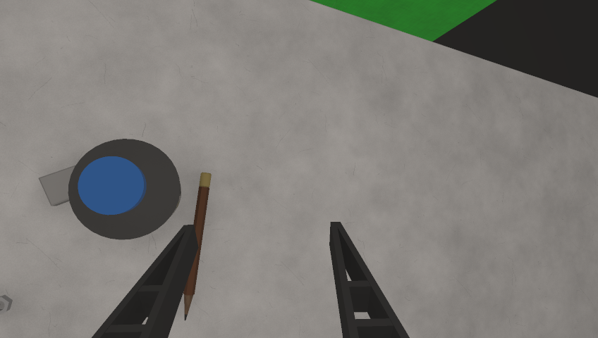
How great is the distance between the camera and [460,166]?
0.45 meters

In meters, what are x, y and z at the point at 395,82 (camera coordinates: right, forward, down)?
(0.120, 0.427, -0.108)

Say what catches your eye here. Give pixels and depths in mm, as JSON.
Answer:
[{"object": "bottle", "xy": [124, 189], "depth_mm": 176}, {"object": "block", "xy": [57, 186], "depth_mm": 290}, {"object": "pencil", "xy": [199, 234], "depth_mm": 329}, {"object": "nut", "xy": [6, 303], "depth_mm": 279}]

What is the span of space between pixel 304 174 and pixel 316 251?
8.5 centimetres

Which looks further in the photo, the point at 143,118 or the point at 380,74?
the point at 380,74

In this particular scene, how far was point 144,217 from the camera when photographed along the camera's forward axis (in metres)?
0.21

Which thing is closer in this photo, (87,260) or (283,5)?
(87,260)

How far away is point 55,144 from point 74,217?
0.07 m

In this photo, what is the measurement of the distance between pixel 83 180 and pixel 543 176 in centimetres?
56.4

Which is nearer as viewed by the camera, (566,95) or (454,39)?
(566,95)

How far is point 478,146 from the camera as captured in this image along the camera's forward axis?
1.513 feet

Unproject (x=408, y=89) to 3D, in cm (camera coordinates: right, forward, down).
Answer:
(13.9, 43.3, -10.1)

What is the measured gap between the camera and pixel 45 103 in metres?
0.31

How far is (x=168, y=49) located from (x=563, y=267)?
1.944ft

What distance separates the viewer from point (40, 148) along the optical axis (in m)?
0.30

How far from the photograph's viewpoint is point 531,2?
1496mm

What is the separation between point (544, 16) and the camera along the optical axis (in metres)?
1.51

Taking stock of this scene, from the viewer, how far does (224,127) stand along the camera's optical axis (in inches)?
13.97
